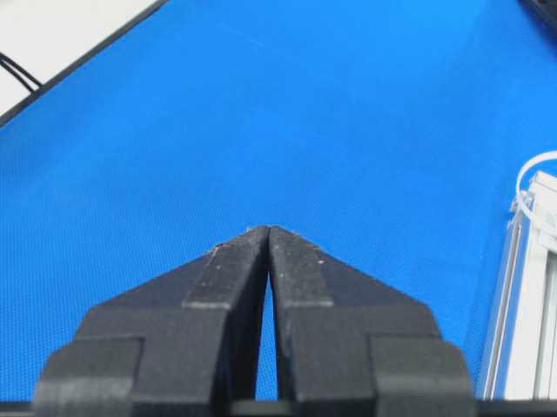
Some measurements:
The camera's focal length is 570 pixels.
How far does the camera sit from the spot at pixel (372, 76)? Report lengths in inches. 15.2
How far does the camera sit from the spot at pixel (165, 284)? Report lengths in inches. 3.7
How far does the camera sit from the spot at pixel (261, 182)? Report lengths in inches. 12.1
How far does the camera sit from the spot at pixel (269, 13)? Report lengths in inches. 16.2
